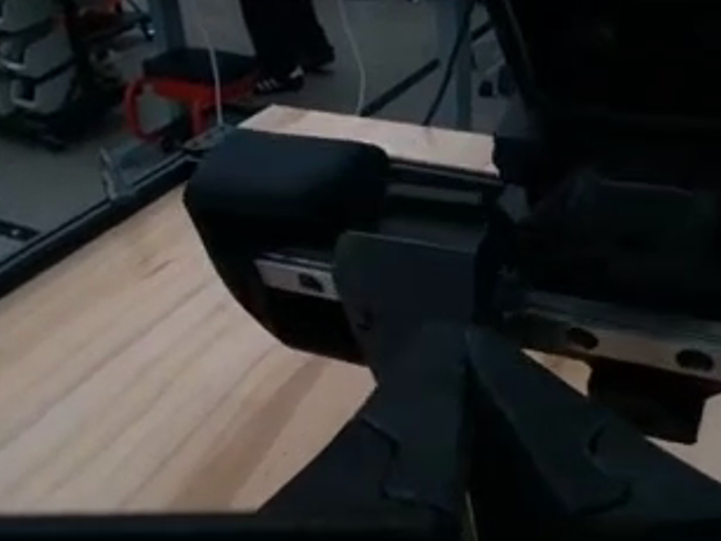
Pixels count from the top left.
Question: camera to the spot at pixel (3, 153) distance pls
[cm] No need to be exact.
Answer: 308

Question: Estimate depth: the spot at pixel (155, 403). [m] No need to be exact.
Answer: 0.46

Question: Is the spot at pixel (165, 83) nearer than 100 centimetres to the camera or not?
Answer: no

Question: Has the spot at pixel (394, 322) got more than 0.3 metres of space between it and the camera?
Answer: no

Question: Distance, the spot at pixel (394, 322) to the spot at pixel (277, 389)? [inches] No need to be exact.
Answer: 13

